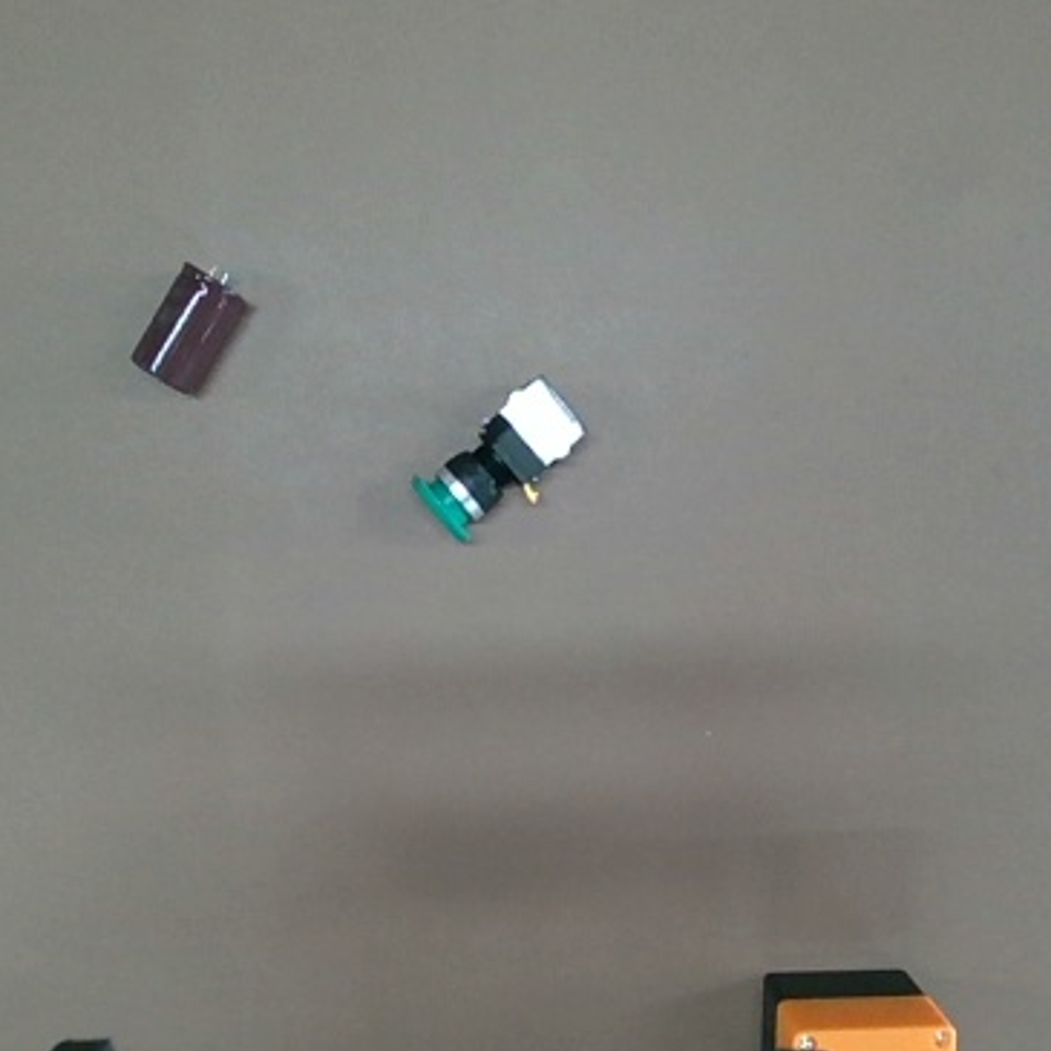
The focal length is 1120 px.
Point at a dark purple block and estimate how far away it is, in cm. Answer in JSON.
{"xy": [197, 318], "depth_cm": 49.2}
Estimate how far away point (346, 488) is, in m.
0.528
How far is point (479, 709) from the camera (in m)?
0.547
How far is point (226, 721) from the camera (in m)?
0.546
